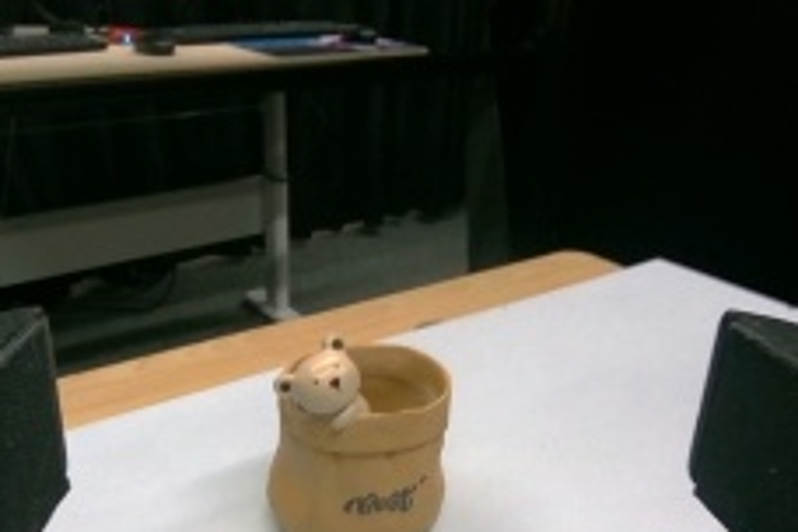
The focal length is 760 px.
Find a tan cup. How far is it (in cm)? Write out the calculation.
Position in the image: (355, 477)
Edges: (277, 445), (438, 456)
Apparent size = √((438 − 277)² + (456 − 445)²) = 161 px
Actual size ≈ 7.2 cm
Distance from the camera = focal length × actual size / apparent size = 760 × 7.2 / 161 = 34.0 cm
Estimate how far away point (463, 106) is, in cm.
266.6
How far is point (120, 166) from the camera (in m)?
2.077
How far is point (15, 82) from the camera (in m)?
1.096
